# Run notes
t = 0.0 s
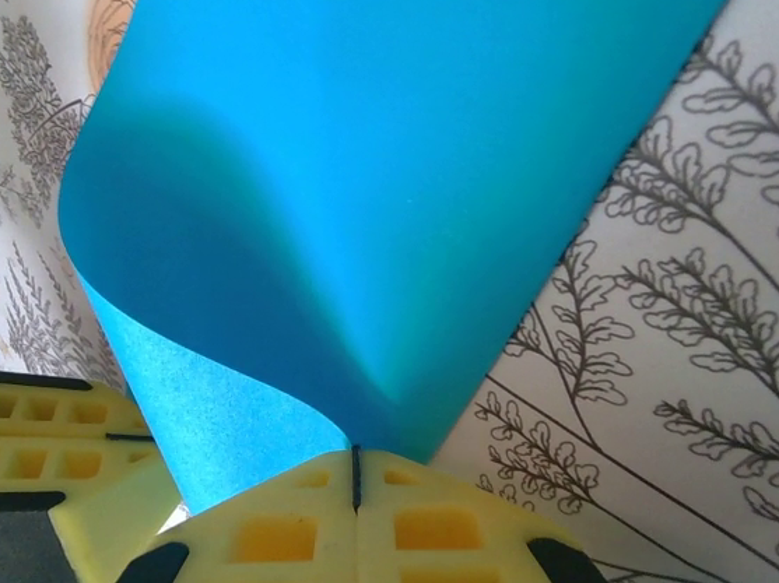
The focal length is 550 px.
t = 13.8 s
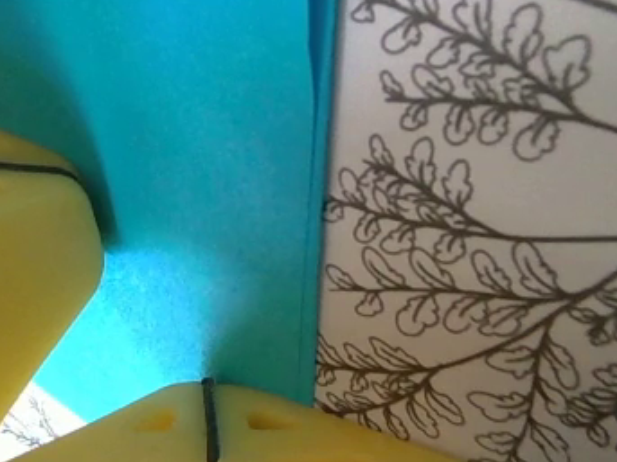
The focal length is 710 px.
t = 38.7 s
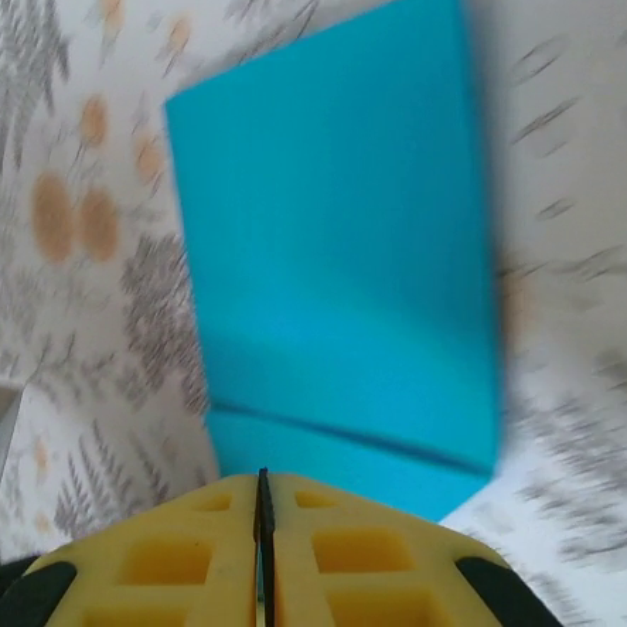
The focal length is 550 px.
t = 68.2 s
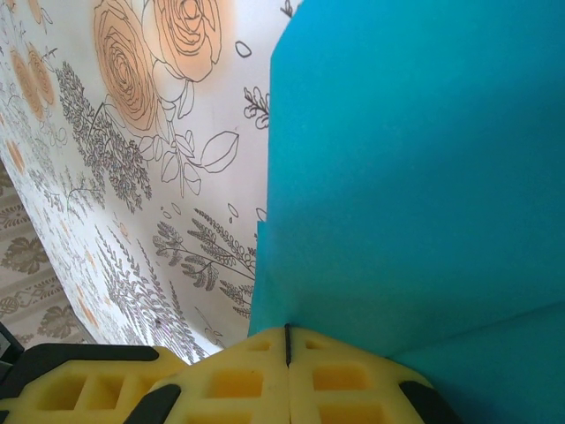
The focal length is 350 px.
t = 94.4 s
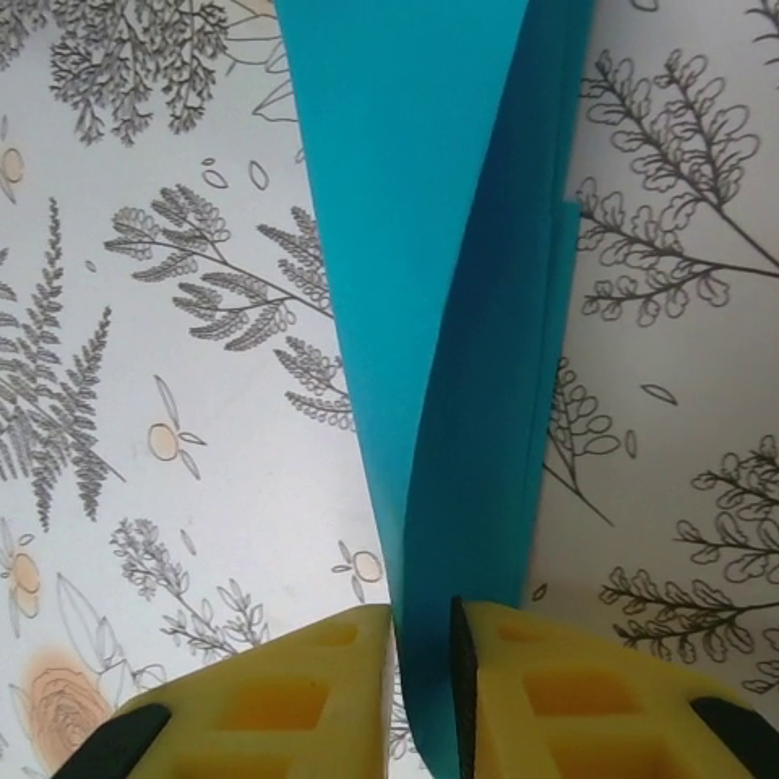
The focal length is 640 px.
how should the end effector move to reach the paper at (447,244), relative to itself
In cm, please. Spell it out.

Right: zero centimetres, up: five centimetres and forward: one centimetre

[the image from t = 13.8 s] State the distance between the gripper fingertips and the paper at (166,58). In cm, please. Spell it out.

Five centimetres

